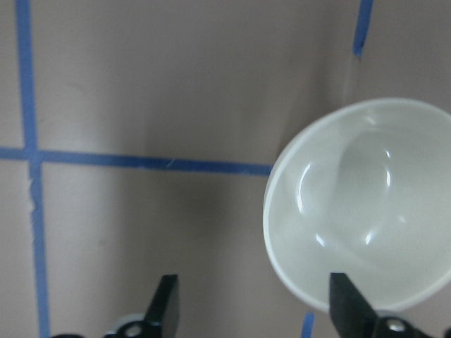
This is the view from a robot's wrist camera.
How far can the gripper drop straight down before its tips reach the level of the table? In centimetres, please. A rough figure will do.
approx. 12 centimeters
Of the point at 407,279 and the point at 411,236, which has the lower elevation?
the point at 411,236
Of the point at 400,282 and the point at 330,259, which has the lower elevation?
the point at 330,259
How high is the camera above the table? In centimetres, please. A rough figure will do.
approx. 26 centimeters
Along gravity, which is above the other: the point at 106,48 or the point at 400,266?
the point at 400,266
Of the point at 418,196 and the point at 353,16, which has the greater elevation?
the point at 418,196
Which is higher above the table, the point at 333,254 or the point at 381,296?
the point at 381,296
